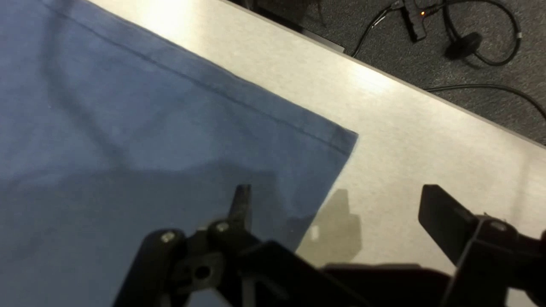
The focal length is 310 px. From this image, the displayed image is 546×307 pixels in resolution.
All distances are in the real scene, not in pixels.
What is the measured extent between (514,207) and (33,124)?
1.180 ft

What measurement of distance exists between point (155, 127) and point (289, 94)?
0.331 feet

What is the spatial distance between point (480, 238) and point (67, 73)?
10.40 inches

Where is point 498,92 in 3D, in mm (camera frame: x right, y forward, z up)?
(666, 931, 186)

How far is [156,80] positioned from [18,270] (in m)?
0.176

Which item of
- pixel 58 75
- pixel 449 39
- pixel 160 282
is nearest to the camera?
pixel 160 282

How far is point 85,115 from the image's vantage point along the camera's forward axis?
0.748ft

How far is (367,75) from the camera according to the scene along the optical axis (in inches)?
8.94

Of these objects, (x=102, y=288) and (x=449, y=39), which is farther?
(x=449, y=39)

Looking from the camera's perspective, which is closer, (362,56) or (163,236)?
(163,236)

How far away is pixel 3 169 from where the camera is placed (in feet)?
0.757

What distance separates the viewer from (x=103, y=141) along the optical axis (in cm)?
22.9

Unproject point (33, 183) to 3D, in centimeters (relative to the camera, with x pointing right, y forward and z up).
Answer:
(-17.7, 23.1, -2.1)

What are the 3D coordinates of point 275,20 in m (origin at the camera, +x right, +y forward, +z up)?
(0.002, 0.929, 0.400)

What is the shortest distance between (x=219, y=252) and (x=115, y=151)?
0.161 meters

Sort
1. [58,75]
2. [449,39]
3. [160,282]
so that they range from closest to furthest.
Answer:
[160,282], [58,75], [449,39]

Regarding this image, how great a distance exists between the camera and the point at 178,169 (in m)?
0.231

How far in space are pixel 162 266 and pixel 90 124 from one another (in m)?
0.178

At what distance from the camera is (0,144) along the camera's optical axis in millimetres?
230

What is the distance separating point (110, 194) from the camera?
0.760 ft

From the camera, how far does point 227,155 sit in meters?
0.230

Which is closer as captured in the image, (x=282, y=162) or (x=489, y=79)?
(x=282, y=162)

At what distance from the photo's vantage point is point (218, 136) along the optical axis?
22.9 centimetres
